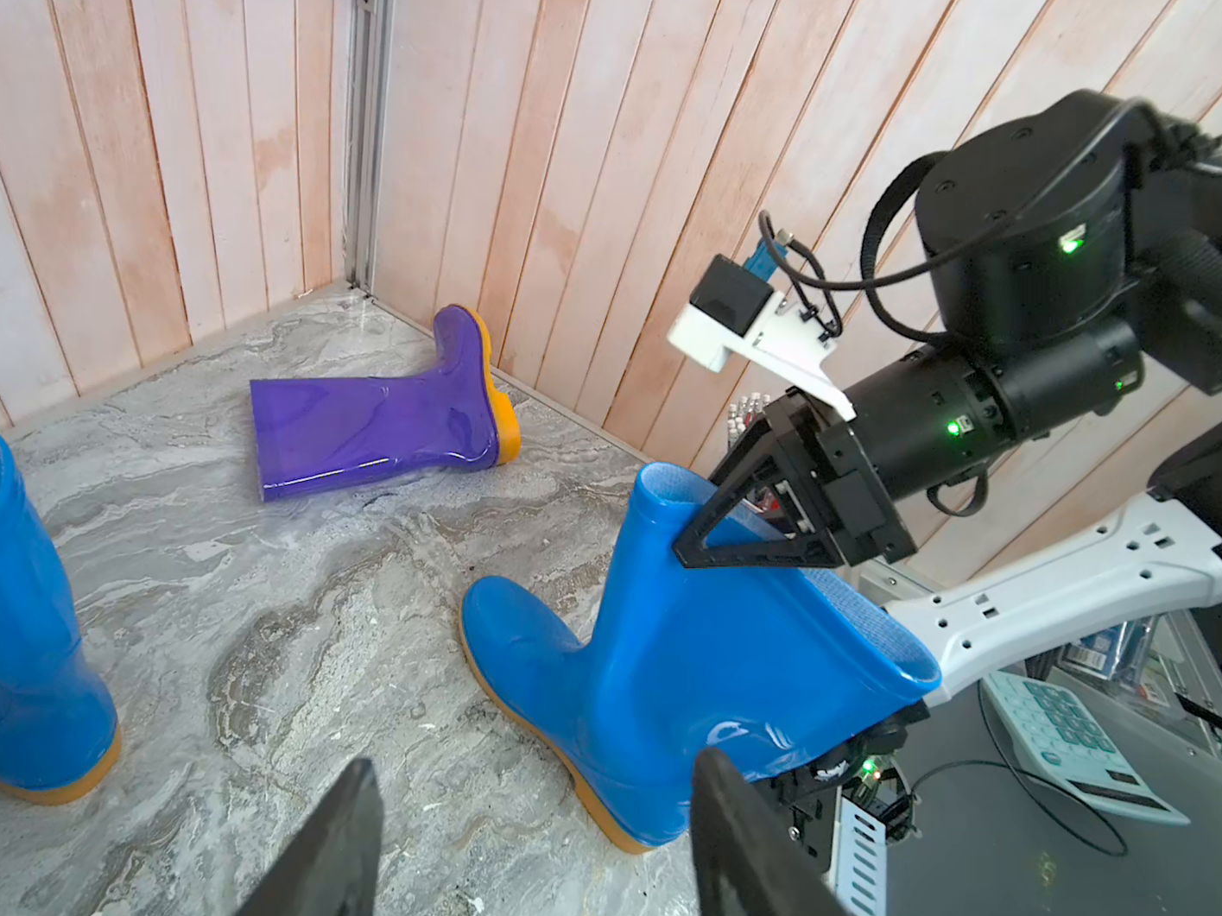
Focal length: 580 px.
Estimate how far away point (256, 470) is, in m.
0.58
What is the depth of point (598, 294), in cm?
76.5
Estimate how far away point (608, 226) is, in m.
0.72
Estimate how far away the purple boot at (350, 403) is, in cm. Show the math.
Physical span ≈ 25.0 cm
Endpoints: (254, 418), (492, 382)
Span in pixels = √((492 - 254)² + (418 - 382)²) = 241 px
Distance from the camera = focal length · physical span / span in pixels = 580 · 25.0 / 241 = 60.2 cm
